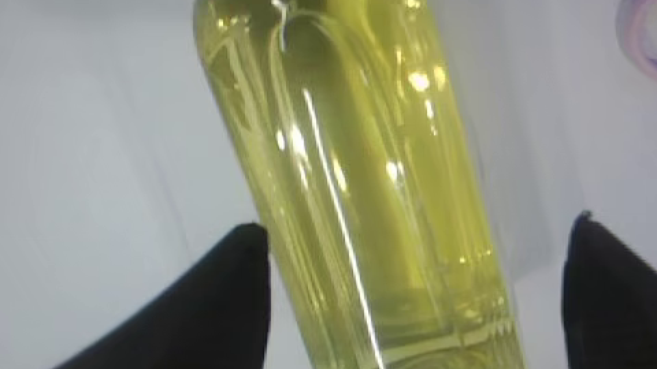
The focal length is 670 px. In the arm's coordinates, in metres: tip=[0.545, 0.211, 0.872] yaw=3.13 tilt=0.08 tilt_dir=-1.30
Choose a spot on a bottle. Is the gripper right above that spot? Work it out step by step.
Bottle: pixel (357, 197)
Where the gripper would land: (420, 149)
Error right in the image ≈ -0.015 m
Error up in the image ≈ -0.010 m
Image right, in the arm's axes = (cos(yaw), sin(yaw)) = (cos(3.13), sin(3.13)) = (-1.000, 0.012)
Image up, in the arm's axes = (-sin(yaw), cos(yaw)) = (-0.012, -1.000)
Move = error right * image right + error up * image up = -0.015 * (-1.000, 0.012) + (-0.010) * (-0.012, -1.000) = (0.015, 0.010) m
Goal = tip + move = (0.545, 0.211) + (0.015, 0.010) = (0.560, 0.221) m
Distance to move = sqrt(0.015^2 + 0.010^2) = 0.018 m
Lined up (within 0.02 m)? 0.018 < 0.02, so yes
